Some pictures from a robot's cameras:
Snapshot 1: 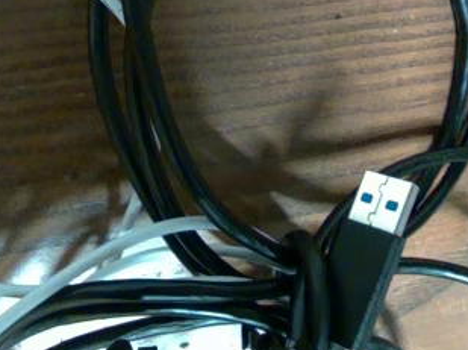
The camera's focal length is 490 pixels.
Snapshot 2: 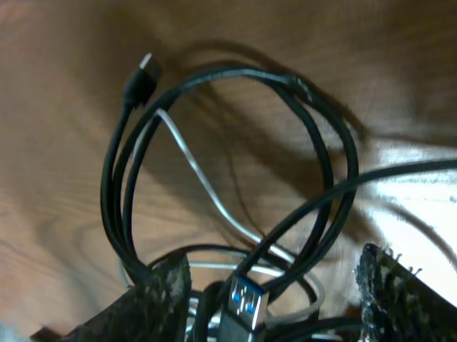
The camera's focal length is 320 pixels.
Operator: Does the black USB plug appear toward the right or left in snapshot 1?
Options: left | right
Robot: right
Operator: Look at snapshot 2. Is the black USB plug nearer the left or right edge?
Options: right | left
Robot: left
